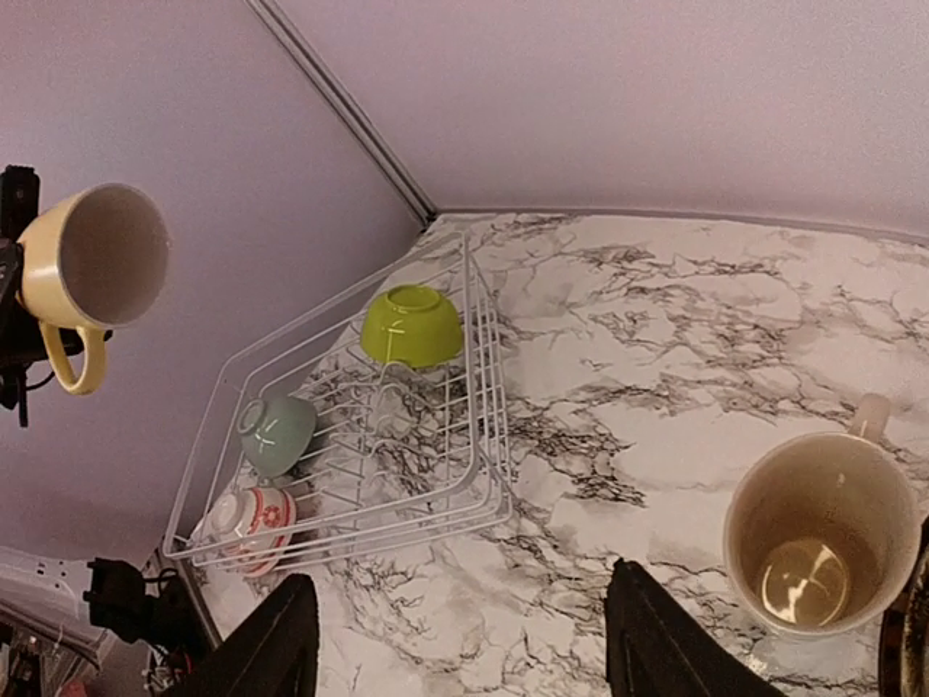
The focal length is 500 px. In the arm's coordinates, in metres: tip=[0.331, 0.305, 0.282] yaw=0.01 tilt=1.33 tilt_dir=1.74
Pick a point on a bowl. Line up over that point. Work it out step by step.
Bowl: at (411, 327)
Spot straight below the gripper: (676, 686)
Error right in the image: about -0.153 m
Error up in the image: about 0.346 m
Image right, in the arm's axes = (cos(yaw), sin(yaw)) = (cos(0.01), sin(0.01)) = (1.000, 0.010)
Image up, in the arm's axes = (-sin(yaw), cos(yaw)) = (-0.010, 1.000)
Move = error right * image right + error up * image up = -0.153 * (1.000, 0.010) + 0.346 * (-0.010, 1.000) = (-0.156, 0.344) m
Target = tip + move = (0.331, 0.305) + (-0.156, 0.344) = (0.175, 0.649) m
Length of the move = sqrt((-0.156)^2 + 0.344^2) = 0.378 m
Already lined up (within 0.02 m)? 0.378 >= 0.02, so no
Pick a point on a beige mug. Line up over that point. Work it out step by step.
Beige mug: at (95, 253)
Spot straight below the gripper: (676, 686)
Error right in the image: about -0.200 m
Error up in the image: about 0.189 m
Image right, in the arm's axes = (cos(yaw), sin(yaw)) = (cos(0.01), sin(0.01)) = (1.000, 0.010)
Image up, in the arm's axes = (-sin(yaw), cos(yaw)) = (-0.010, 1.000)
Move = error right * image right + error up * image up = -0.200 * (1.000, 0.010) + 0.189 * (-0.010, 1.000) = (-0.202, 0.187) m
Target = tip + move = (0.331, 0.305) + (-0.202, 0.187) = (0.129, 0.492) m
Length of the move = sqrt((-0.202)^2 + 0.187^2) = 0.275 m
Already lined up (within 0.02 m)? 0.275 >= 0.02, so no
